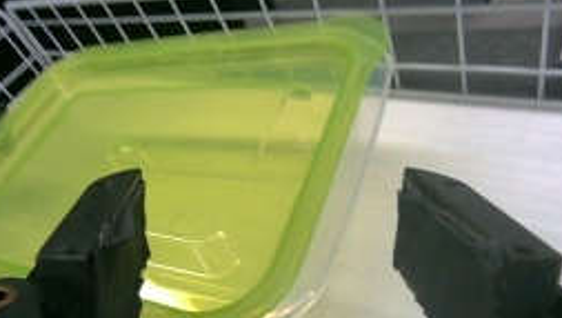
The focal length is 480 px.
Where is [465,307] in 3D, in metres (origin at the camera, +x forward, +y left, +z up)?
(0.082, -0.030, -0.025)

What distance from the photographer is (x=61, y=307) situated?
0.069 m

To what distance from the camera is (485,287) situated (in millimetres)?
77

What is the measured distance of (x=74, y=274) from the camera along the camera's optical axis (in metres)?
0.068

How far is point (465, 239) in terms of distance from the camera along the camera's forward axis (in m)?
0.083

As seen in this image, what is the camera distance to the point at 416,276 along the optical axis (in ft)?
0.326

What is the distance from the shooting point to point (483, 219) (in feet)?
0.279

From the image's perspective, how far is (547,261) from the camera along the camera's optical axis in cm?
7.3

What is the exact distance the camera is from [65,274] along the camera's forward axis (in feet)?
0.222

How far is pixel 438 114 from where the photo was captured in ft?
1.350
